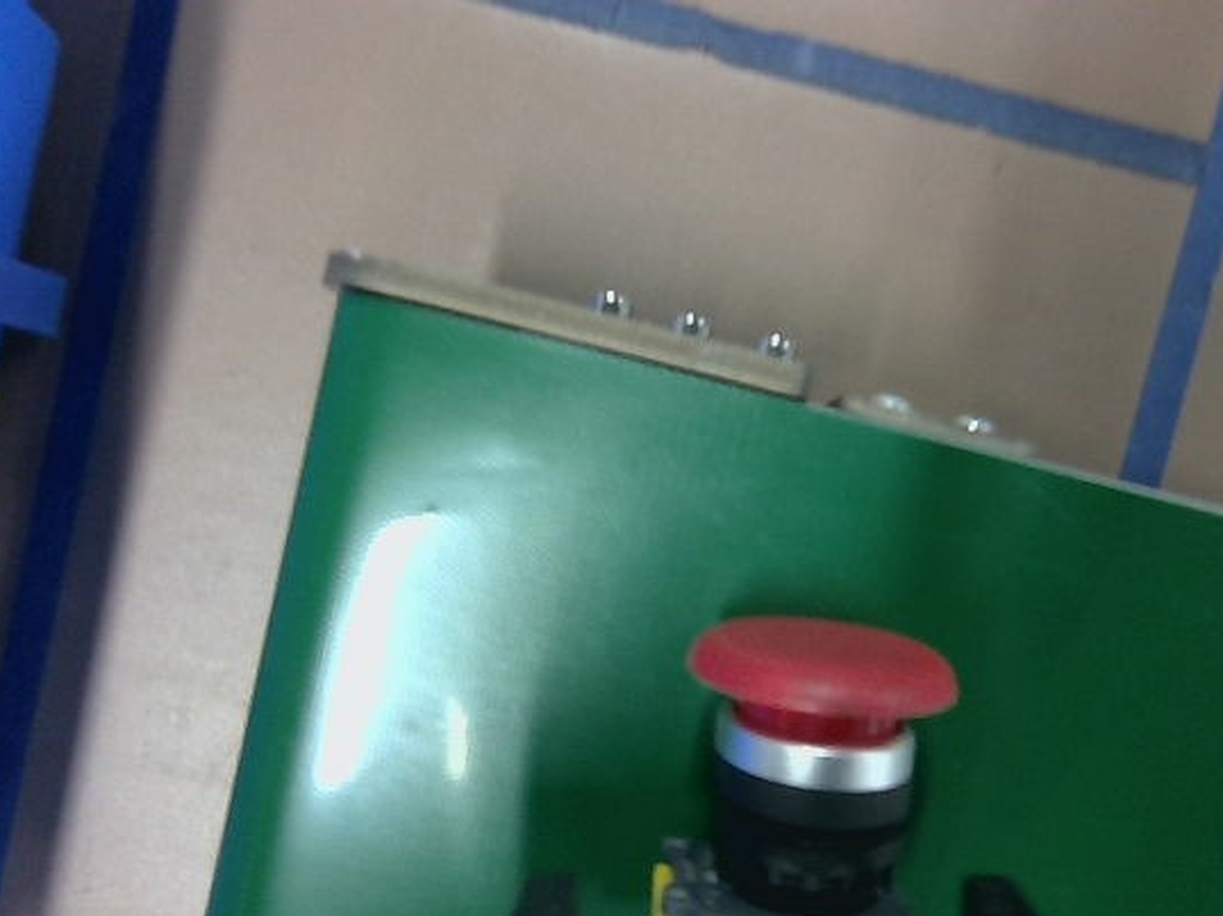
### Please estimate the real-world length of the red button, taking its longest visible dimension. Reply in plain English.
It comes to about 43 millimetres.

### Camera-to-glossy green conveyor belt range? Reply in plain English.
Close to 182 millimetres.

